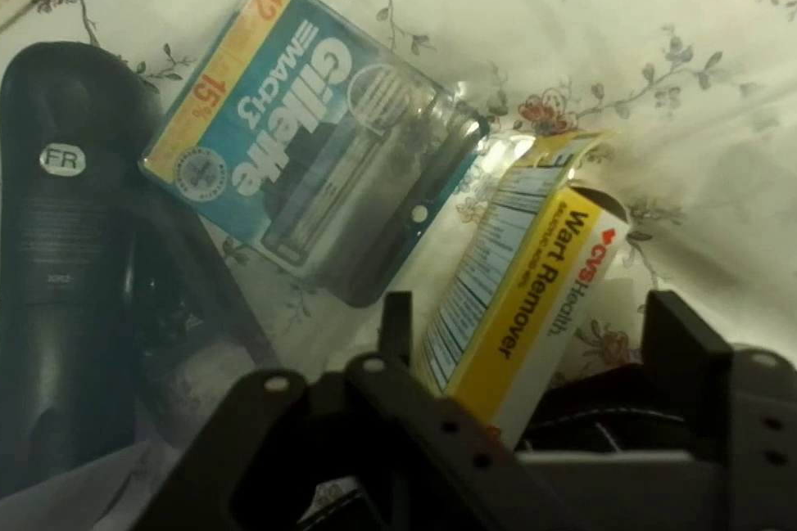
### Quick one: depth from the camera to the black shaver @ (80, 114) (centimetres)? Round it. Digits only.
23

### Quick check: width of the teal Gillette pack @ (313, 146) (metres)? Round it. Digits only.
0.11

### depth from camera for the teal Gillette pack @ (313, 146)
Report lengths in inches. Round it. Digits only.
9

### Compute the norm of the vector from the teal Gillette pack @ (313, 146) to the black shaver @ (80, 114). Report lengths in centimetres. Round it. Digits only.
9

